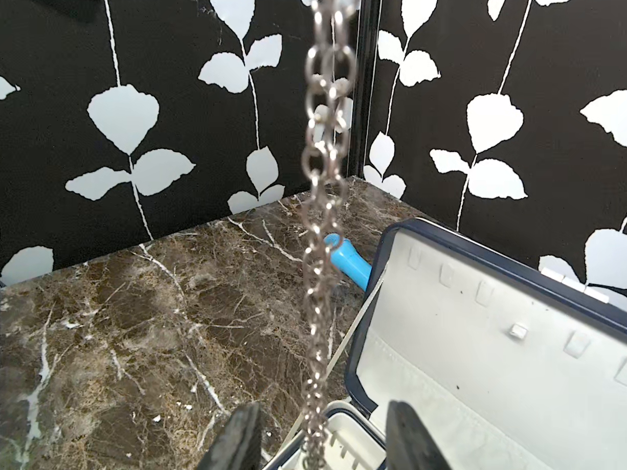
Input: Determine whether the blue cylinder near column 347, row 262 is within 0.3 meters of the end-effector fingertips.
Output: No
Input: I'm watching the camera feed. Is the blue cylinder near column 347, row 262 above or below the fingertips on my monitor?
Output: Above
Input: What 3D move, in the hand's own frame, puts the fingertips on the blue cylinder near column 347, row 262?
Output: Right 0.041 meters, down 0.202 meters and forward 0.380 meters
